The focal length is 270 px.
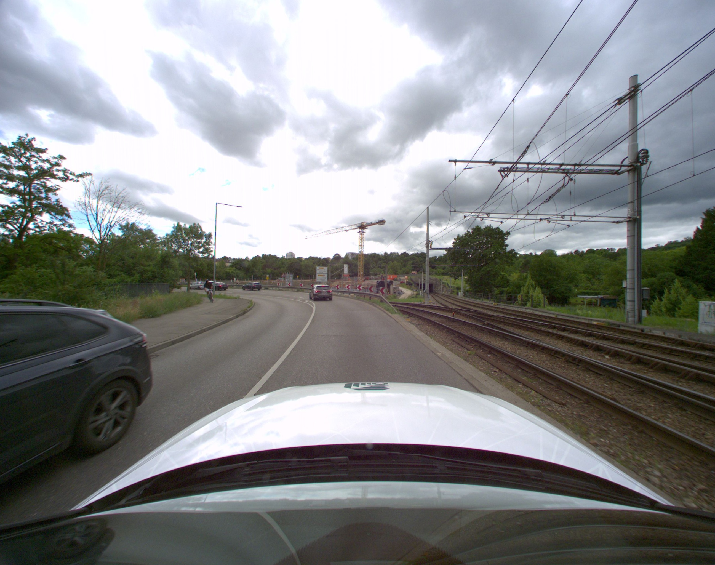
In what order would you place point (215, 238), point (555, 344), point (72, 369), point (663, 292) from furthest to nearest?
point (663, 292) → point (215, 238) → point (555, 344) → point (72, 369)

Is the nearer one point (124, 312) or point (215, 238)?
point (124, 312)

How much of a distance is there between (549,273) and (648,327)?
6946 cm

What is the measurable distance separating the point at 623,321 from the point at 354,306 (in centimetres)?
1450

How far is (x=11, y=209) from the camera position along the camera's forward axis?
1890 centimetres

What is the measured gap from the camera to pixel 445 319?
15.0m

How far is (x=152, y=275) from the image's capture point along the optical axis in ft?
71.7

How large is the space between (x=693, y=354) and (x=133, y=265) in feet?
106

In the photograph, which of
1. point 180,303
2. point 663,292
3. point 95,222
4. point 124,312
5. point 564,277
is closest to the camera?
point 124,312

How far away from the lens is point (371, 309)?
17362mm

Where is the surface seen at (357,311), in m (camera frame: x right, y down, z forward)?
(-0.29, 1.84, 16.44)

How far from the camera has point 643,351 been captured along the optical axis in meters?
7.14

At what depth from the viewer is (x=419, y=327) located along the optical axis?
1106 centimetres

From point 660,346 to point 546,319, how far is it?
29.6ft

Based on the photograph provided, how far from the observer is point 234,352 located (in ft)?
21.7

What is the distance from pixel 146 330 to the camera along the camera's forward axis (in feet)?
11.0

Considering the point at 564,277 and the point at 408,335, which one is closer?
the point at 408,335

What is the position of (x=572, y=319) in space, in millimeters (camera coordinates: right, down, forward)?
(11927, 2129, 15191)

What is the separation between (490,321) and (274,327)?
10.5m

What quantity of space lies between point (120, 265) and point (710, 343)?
107 feet

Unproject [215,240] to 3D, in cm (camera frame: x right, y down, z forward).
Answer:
(-1761, -471, 3194)

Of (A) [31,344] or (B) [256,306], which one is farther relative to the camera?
(B) [256,306]

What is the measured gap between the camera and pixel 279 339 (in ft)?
26.6
